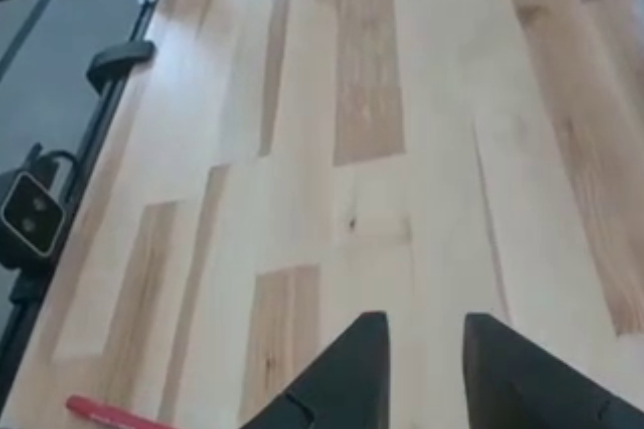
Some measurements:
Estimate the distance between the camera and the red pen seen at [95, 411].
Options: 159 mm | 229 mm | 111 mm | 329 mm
329 mm
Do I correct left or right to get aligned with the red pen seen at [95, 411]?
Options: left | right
left
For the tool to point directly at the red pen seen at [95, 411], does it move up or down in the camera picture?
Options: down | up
down
